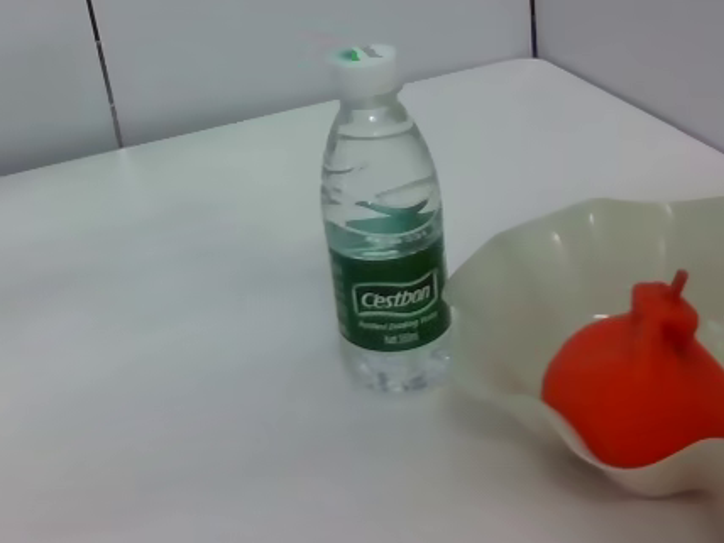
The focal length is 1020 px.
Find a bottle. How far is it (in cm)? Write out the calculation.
Position in the image: (384, 251)
Opposite edges: (367, 48), (398, 392)
Size in pixels = √((398 − 367)² + (392 − 48)²) = 345 px
Real size ≈ 18.1 cm
Distance = focal length × real size / size in pixels = 1020 × 18.1 / 345 = 53.5 cm
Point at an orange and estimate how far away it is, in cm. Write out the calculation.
Position in the image: (640, 379)
Opposite edges: (606, 318), (665, 458)
Size in pixels = √((665 − 606)² + (458 − 318)²) = 152 px
Real size ≈ 6.9 cm
Distance = focal length × real size / size in pixels = 1020 × 6.9 / 152 = 46.3 cm
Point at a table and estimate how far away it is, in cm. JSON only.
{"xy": [159, 318], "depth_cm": 64.4}
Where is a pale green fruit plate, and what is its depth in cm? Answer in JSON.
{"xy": [511, 290], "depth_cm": 54.0}
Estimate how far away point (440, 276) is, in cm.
52.0
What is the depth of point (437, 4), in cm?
95.2
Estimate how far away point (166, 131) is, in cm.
93.9
